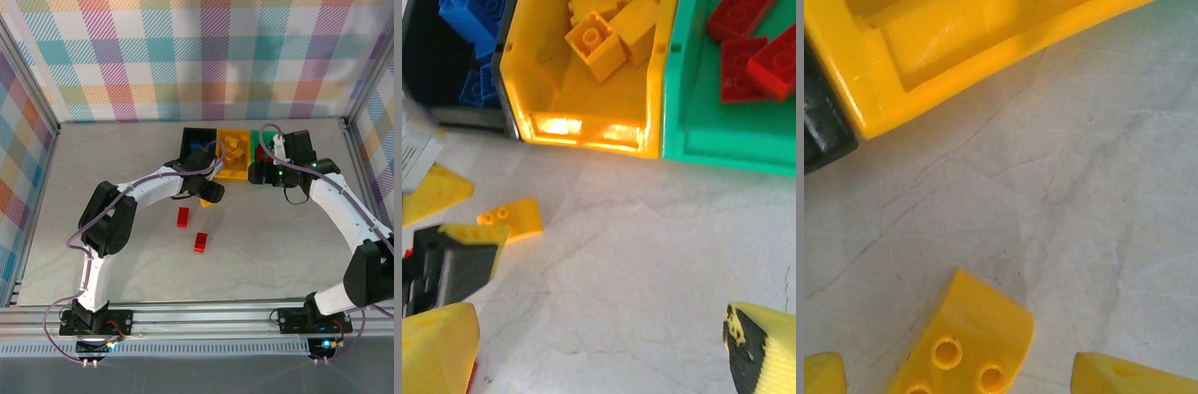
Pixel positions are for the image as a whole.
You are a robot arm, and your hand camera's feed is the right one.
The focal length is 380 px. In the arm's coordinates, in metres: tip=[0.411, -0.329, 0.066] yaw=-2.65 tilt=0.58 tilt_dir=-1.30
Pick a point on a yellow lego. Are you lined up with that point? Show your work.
Yellow lego: pixel (951, 379)
Where the gripper would land: (949, 356)
Gap right in the picture: about 0.001 m
Gap up in the picture: about -0.007 m
Picture right, in the arm's axes = (cos(yaw), sin(yaw)) = (cos(-2.65), sin(-2.65)) = (-0.882, -0.472)
Picture up, in the arm's axes = (-sin(yaw), cos(yaw)) = (0.472, -0.882)
Move = gap right * picture right + gap up * picture up = 0.001 * (-0.882, -0.472) + (-0.007) * (0.472, -0.882) = (-0.004, 0.006) m
Goal = tip + move = (0.411, -0.329) + (-0.004, 0.006) = (0.407, -0.323) m
Length of the move = sqrt((-0.004)^2 + 0.006^2) = 0.007 m
Lined up (within 0.02 m)? 0.007 < 0.02, so yes
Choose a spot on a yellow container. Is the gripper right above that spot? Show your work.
Yellow container: pixel (943, 48)
Where the gripper would land: (949, 356)
Gap right in the picture: about -0.004 m
Gap up in the picture: about 0.084 m
Picture right, in the arm's axes = (cos(yaw), sin(yaw)) = (cos(-2.65), sin(-2.65)) = (-0.882, -0.472)
Picture up, in the arm's axes = (-sin(yaw), cos(yaw)) = (0.472, -0.882)
Move = gap right * picture right + gap up * picture up = -0.004 * (-0.882, -0.472) + 0.084 * (0.472, -0.882) = (0.043, -0.072) m
Goal = tip + move = (0.411, -0.329) + (0.043, -0.072) = (0.454, -0.401) m
Length of the move = sqrt(0.043^2 + (-0.072)^2) = 0.084 m
Lined up (within 0.02 m)? 0.084 >= 0.02, so no
